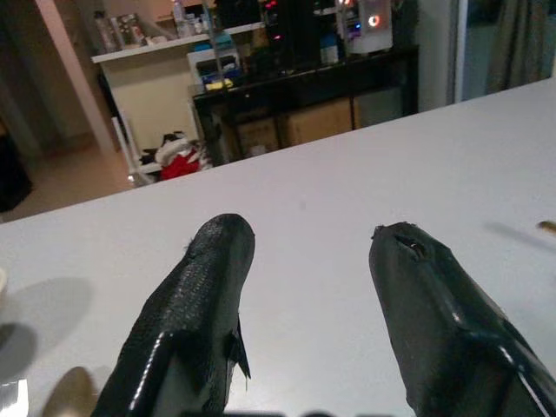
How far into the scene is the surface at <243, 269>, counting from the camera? 9.2 cm
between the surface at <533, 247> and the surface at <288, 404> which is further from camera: The surface at <533, 247>
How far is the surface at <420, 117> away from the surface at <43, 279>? 83.6 cm
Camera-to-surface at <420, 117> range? 87.2 cm
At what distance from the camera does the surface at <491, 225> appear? 37.7 cm
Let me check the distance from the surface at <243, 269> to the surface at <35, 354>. 34.5 cm
